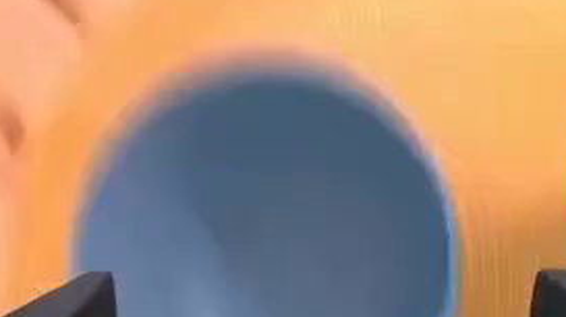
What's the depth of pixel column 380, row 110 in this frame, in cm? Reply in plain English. About 24.8 centimetres from the camera.
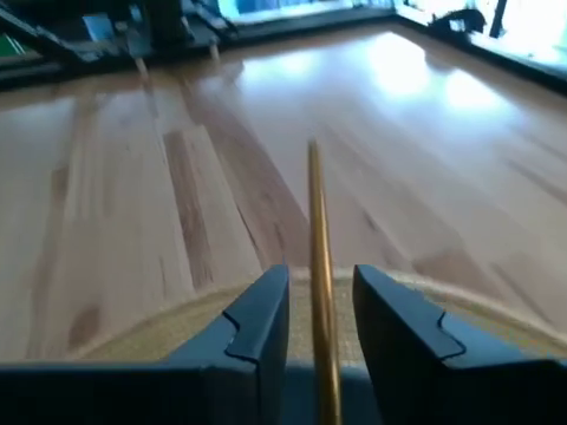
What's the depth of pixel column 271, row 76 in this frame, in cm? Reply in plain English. About 49.8 centimetres from the camera.
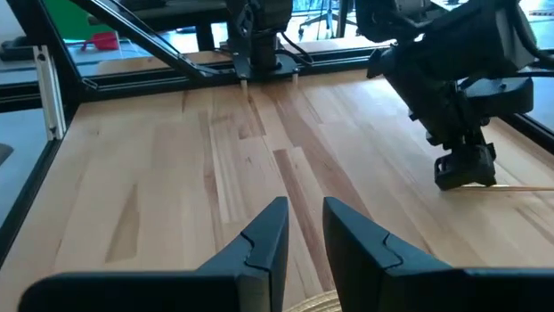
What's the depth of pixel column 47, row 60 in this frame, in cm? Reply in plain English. About 47.7 centimetres from the camera.
